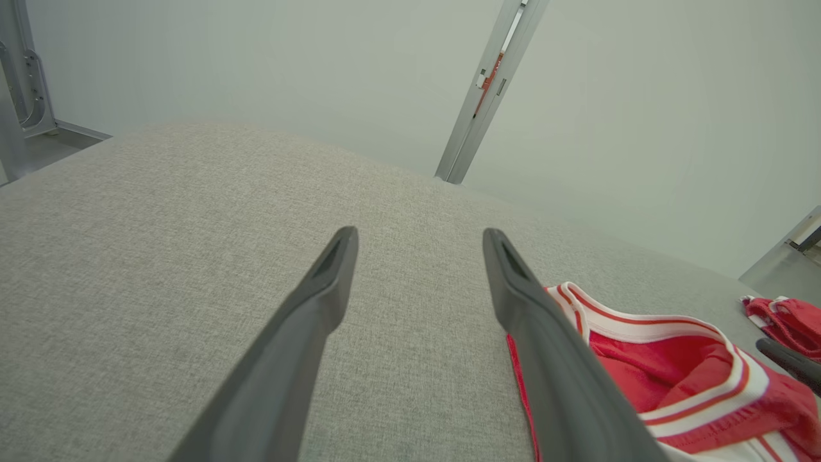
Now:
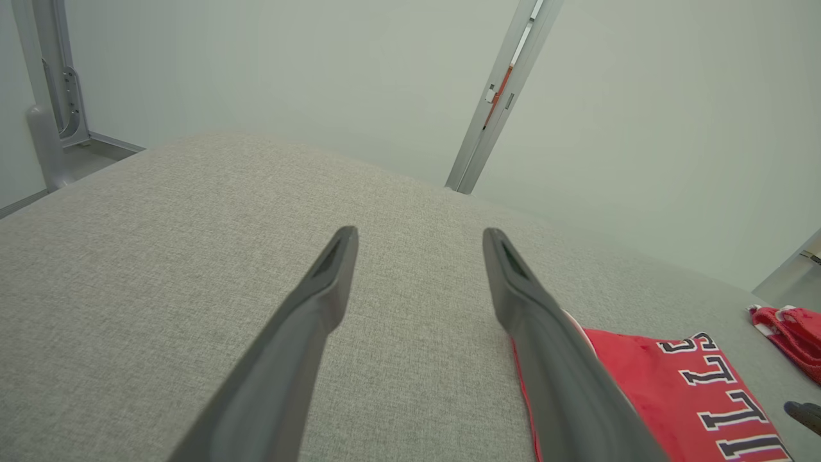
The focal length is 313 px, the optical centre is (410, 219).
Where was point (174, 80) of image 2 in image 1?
[145, 64]
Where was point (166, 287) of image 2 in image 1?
[121, 297]
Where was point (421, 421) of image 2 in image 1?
[413, 441]
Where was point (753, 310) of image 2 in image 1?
[746, 301]
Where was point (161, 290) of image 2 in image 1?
[115, 300]
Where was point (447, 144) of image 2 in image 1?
[436, 132]
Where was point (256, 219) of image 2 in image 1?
[228, 215]
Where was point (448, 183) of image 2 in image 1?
[437, 173]
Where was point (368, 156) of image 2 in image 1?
[354, 145]
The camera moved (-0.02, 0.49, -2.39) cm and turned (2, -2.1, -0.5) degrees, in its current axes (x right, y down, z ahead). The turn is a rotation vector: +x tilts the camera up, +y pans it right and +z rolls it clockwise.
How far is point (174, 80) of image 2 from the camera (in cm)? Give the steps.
In image 1: (145, 64)
Lens distortion: too large to triangulate
Depth: about 72.6 cm
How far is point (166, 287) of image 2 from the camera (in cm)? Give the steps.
In image 1: (121, 297)
Lens distortion: too large to triangulate
Depth: about 20.7 cm
